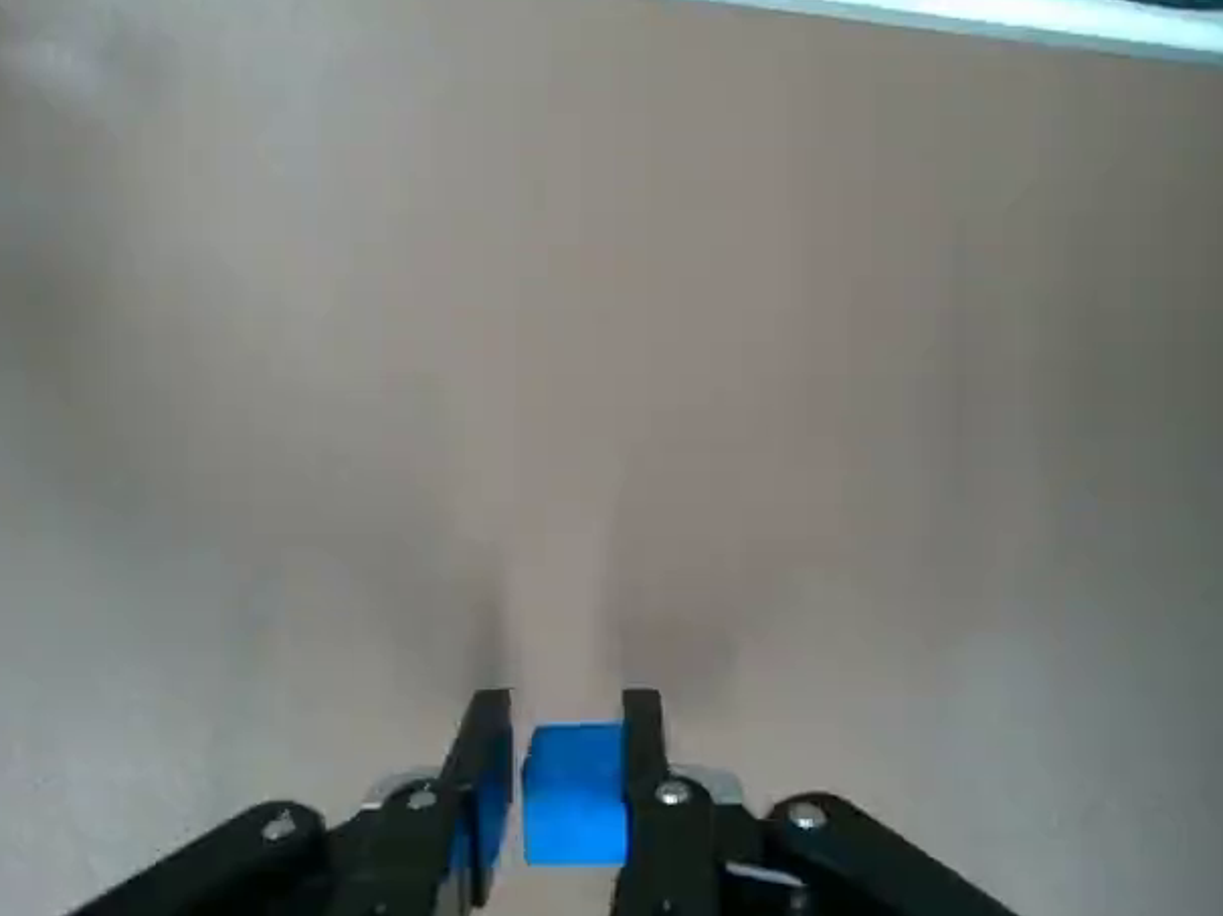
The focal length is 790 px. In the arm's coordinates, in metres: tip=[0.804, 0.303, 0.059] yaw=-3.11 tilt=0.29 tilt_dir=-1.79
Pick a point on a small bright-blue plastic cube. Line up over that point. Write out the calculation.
Small bright-blue plastic cube: at (573, 789)
Spot straight below the gripper: (572, 724)
Gap right in the image: about 0.001 m
Gap up in the image: about -0.008 m
Image right, in the arm's axes = (cos(yaw), sin(yaw)) = (cos(-3.11), sin(-3.11)) = (-1.000, -0.032)
Image up, in the arm's axes = (-sin(yaw), cos(yaw)) = (0.032, -1.000)
Move = gap right * image right + gap up * image up = 0.001 * (-1.000, -0.032) + (-0.008) * (0.032, -1.000) = (-0.001, 0.008) m
New position = tip + move = (0.804, 0.303) + (-0.001, 0.008) = (0.803, 0.311) m
Distance to move = sqrt((-0.001)^2 + 0.008^2) = 0.008 m
Lined up already (within 0.02 m)? 0.008 < 0.02, so yes
